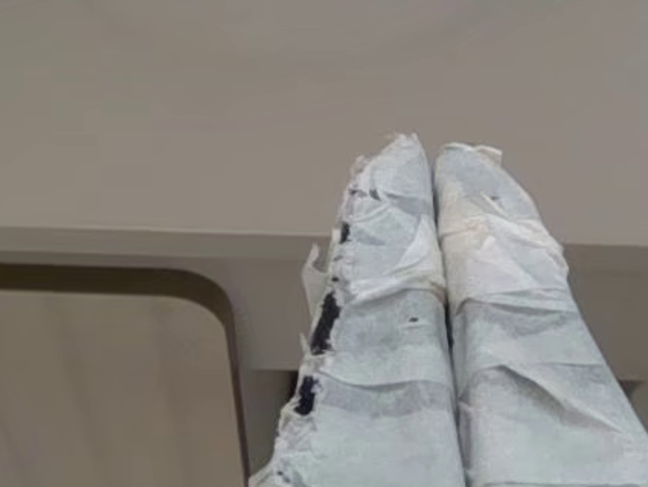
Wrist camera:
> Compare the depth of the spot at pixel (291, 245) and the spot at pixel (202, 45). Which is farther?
spot at pixel (202, 45)
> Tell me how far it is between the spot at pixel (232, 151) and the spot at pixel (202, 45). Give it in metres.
0.080
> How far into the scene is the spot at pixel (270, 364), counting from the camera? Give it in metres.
0.442
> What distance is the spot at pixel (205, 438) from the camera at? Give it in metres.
0.467
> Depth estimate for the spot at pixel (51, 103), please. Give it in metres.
0.441
